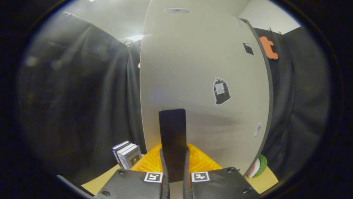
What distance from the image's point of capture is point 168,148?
0.113 meters

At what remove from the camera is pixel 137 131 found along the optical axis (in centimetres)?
86.9

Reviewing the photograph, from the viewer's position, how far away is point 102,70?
672 mm

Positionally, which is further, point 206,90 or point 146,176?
point 206,90

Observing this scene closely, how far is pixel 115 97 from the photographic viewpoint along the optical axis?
794 mm

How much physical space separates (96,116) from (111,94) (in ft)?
0.810

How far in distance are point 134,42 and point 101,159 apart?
135.7cm

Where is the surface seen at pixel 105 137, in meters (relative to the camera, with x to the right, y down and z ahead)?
(-0.533, 0.323, 0.612)

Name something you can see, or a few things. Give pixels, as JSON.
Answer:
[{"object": "wooden desk", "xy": [263, 183]}]

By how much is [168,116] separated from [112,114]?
0.801 metres

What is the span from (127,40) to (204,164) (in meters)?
1.404

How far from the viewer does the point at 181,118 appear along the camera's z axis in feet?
0.395

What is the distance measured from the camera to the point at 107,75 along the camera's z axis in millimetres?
728

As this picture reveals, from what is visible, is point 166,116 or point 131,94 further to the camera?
point 131,94

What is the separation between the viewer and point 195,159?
94mm

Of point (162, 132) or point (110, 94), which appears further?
point (110, 94)

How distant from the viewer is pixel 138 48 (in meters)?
0.987

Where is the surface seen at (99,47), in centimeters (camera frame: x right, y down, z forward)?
(-63.9, -50.3, 60.2)
